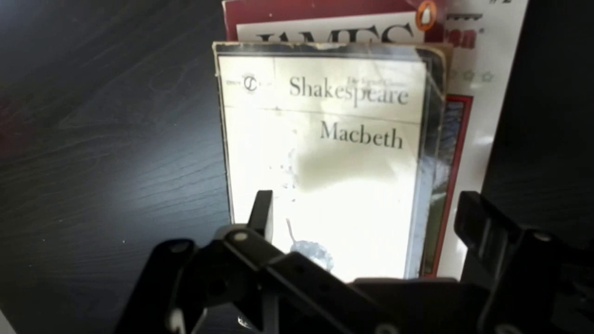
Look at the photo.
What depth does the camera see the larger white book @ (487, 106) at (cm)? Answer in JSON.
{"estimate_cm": 16.9}

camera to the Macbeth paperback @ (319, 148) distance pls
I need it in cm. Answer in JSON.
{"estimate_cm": 16.5}

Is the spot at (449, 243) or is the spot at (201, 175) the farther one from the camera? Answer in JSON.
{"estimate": "spot at (201, 175)"}

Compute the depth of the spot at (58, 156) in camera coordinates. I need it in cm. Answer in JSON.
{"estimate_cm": 29.2}

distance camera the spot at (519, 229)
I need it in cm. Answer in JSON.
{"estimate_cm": 12.7}

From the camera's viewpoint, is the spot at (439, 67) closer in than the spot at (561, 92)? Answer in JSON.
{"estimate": true}

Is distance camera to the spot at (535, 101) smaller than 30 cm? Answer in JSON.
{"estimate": true}

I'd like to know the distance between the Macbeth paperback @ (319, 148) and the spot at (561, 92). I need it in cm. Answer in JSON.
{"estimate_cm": 11.5}

